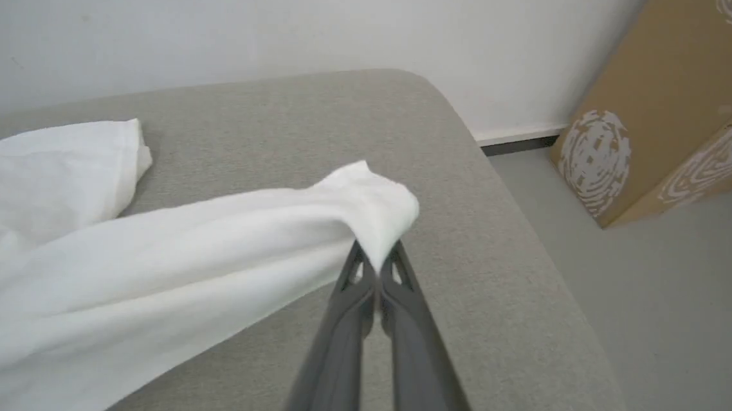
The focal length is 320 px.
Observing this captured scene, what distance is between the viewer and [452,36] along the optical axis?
553 millimetres

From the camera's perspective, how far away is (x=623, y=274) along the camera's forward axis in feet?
2.048

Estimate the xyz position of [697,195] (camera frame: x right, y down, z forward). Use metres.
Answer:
(0.768, -0.023, 0.673)

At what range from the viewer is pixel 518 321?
233mm

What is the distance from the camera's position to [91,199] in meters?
0.250

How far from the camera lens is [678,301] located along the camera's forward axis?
1.930 ft

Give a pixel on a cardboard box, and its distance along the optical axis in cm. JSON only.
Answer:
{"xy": [664, 101], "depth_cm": 50.8}

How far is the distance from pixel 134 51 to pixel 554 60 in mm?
767

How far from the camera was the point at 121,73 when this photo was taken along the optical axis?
0.492m

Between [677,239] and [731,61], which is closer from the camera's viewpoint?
[731,61]

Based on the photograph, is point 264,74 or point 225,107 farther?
point 264,74

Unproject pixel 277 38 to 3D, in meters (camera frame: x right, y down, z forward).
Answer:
(-0.138, -0.262, 0.499)

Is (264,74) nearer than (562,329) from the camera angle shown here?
No

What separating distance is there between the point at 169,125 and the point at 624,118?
769mm

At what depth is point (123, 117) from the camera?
356mm

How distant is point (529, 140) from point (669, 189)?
0.328 m

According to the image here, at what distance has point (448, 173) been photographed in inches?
12.87

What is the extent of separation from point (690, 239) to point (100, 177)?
104.5 centimetres
